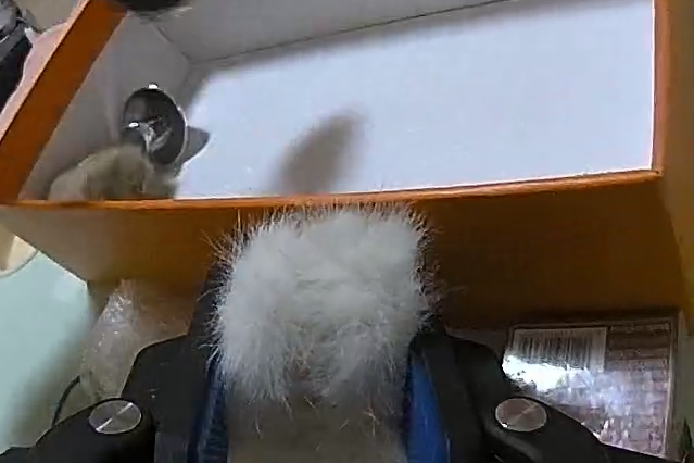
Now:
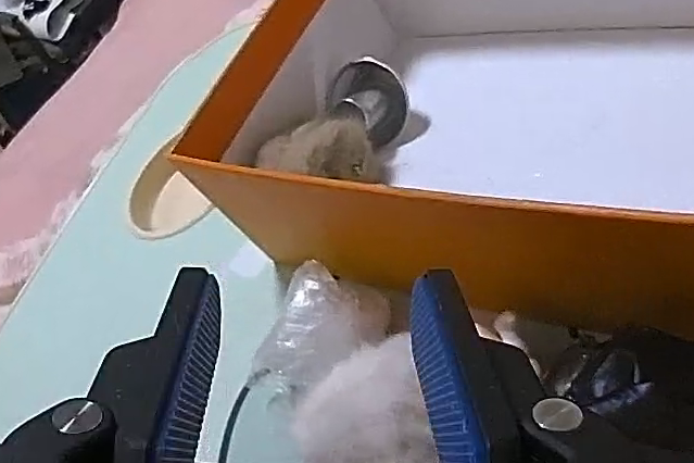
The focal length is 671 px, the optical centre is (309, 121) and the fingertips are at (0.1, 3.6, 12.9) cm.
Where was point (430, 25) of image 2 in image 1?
[219, 45]
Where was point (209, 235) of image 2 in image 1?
[38, 267]
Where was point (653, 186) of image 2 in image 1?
[378, 171]
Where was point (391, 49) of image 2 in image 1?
[184, 73]
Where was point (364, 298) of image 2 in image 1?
[171, 307]
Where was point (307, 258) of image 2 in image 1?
[120, 277]
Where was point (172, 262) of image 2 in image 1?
[15, 297]
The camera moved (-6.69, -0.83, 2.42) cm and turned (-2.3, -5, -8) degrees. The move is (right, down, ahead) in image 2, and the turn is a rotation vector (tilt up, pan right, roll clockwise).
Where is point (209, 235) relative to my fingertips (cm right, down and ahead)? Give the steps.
Same point in image 1: (38, 267)
Lens distortion: too large to triangulate
Depth ≈ 29.9 cm
Right of the camera ≈ -4.6 cm
Down from the camera ≈ 5.2 cm
From the fingertips = (right, down, depth) - fingertips = (-4.6, 5.2, 29.9) - (0.1, 3.6, 12.9) = (-4.7, 1.6, 17.0) cm
Is that point where the fingertips would close? no
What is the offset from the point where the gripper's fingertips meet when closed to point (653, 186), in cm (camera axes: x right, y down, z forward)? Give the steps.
Same point in image 1: (378, 171)
Lens distortion: too large to triangulate
Depth ≈ 19.0 cm
Right of the camera ≈ 10.8 cm
Down from the camera ≈ 2.0 cm
From the fingertips = (right, down, depth) - fingertips = (10.8, 2.0, 19.0) - (0.1, 3.6, 12.9) = (10.7, -1.6, 6.1) cm
Is that point where the fingertips would close? no
